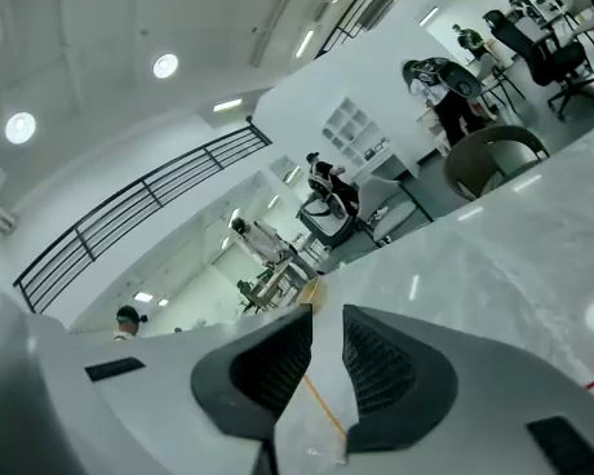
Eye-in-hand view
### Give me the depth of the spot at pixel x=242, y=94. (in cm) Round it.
522 cm

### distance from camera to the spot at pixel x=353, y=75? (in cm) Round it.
258 cm

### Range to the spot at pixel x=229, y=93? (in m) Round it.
4.83 m

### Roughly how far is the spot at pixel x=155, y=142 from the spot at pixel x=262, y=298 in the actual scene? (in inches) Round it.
163 in

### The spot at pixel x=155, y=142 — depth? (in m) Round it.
3.70 m

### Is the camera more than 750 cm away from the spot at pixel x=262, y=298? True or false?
False

